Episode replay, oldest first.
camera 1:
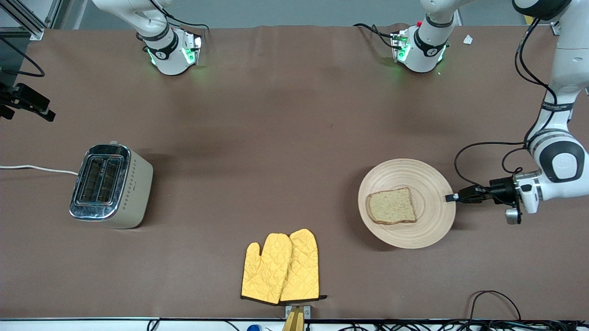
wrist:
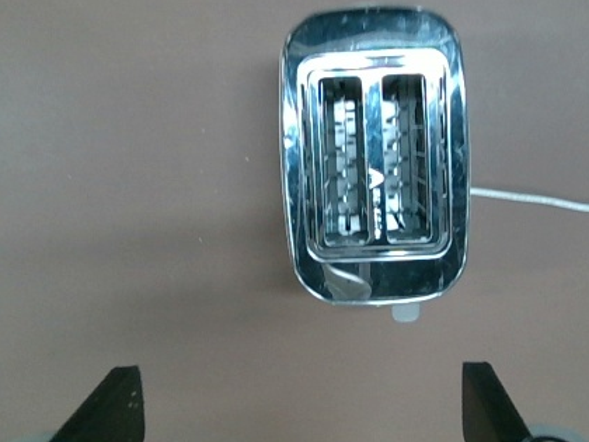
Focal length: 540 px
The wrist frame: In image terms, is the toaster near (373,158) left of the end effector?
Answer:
nope
